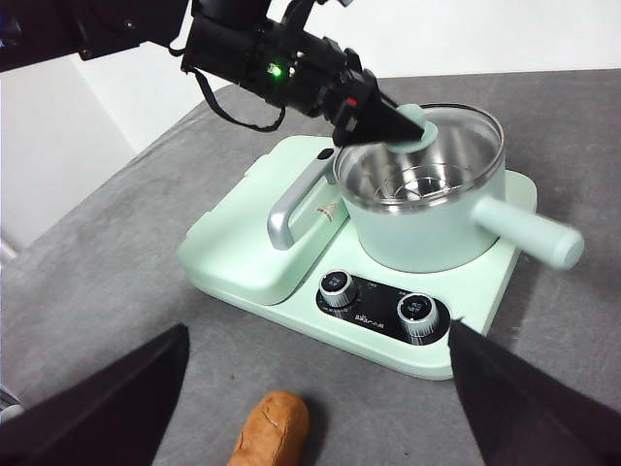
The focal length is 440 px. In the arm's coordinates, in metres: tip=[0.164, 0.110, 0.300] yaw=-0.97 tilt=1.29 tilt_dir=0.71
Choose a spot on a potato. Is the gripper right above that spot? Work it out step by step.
Potato: at (272, 433)
Going straight down, the gripper lands: below the image
Gap right in the image ~ -0.124 m
Gap up in the image ~ 0.103 m
Image right, in the arm's axes = (cos(yaw), sin(yaw)) = (cos(-0.97), sin(-0.97)) = (0.565, -0.825)
Image up, in the arm's axes = (-sin(yaw), cos(yaw)) = (0.825, 0.565)
Move = gap right * image right + gap up * image up = -0.124 * (0.565, -0.825) + 0.103 * (0.825, 0.565) = (0.015, 0.160) m
Goal = tip + move = (0.164, 0.110) + (0.015, 0.160) = (0.179, 0.270) m
Distance to move = sqrt(0.015**2 + 0.160**2) = 0.161 m
Lined up (within 0.02 m)? 0.161 >= 0.02, so no
